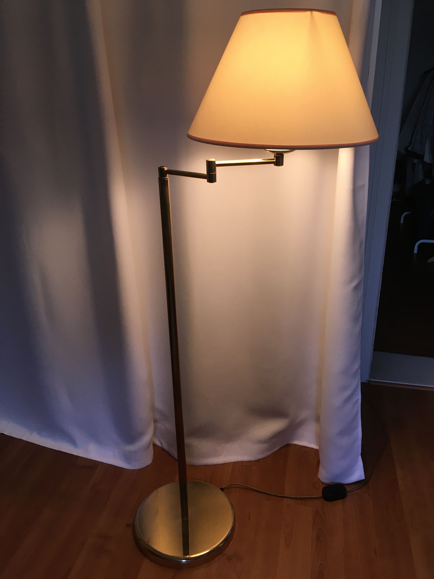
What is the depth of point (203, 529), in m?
1.477
